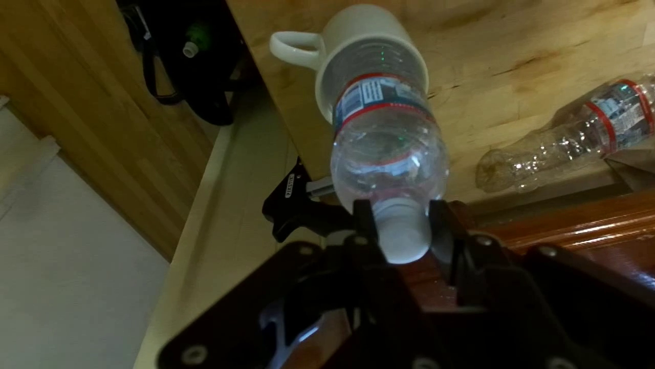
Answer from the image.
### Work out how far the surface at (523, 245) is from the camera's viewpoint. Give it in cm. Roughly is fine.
Close to 32 cm.

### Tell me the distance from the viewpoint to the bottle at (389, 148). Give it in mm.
About 182 mm.

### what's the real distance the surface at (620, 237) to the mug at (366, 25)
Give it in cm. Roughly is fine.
Approximately 26 cm.

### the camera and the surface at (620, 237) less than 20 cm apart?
No

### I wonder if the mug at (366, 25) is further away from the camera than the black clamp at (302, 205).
No

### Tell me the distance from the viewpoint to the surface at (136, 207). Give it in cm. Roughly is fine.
About 167 cm from the camera.

